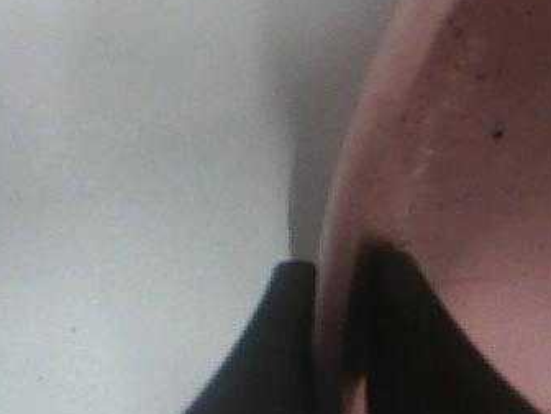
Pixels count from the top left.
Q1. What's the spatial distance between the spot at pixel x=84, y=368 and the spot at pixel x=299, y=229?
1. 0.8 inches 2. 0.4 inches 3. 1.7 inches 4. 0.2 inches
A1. 3.

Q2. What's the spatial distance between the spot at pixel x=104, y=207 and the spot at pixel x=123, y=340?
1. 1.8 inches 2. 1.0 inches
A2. 2.

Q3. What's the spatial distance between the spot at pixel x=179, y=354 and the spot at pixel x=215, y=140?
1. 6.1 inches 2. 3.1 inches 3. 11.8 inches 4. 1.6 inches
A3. 4.

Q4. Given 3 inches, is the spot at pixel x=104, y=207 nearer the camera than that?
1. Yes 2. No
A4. 2.

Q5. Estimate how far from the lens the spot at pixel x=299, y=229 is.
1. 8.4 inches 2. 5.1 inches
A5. 2.

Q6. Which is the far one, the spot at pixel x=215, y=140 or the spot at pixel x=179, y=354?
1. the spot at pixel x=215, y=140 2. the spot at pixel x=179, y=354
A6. 2.

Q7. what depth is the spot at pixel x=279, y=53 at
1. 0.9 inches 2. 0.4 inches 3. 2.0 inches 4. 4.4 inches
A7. 4.

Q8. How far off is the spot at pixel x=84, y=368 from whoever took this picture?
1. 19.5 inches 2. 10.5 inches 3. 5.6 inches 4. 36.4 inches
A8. 3.

